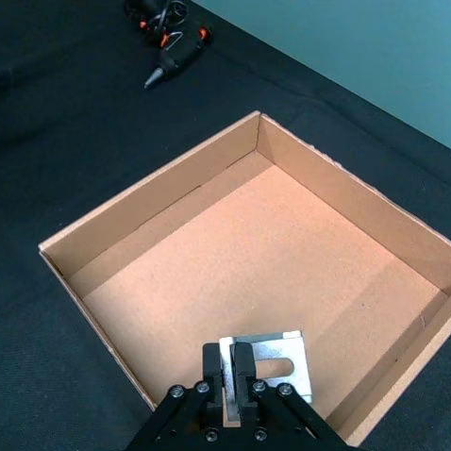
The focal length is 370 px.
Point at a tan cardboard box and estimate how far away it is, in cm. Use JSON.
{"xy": [252, 236], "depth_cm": 28.5}
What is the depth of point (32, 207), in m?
0.305
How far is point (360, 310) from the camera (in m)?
0.252
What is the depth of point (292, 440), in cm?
10.3
